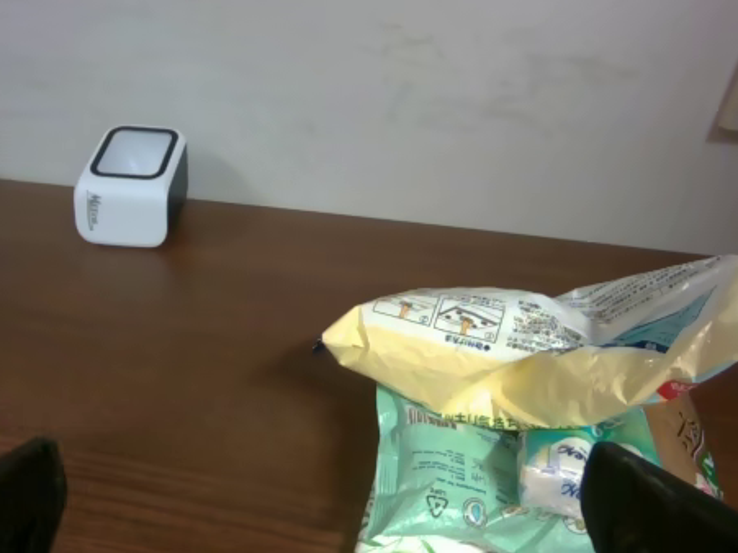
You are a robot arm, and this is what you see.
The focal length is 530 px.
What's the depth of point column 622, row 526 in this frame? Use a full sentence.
Measured from the camera, point column 622, row 526 is 87 millimetres away.

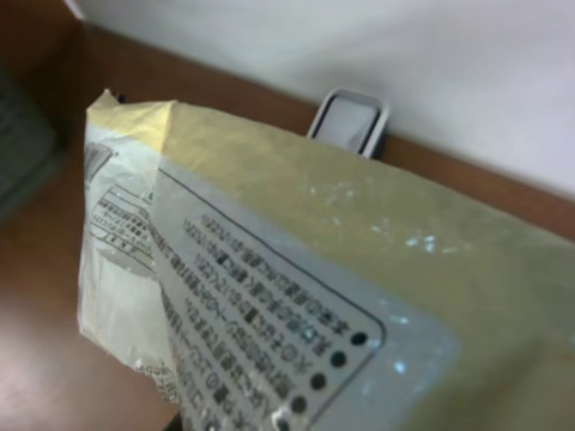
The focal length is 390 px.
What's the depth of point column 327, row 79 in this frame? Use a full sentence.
Measured from the camera, point column 327, row 79 is 589 millimetres away.

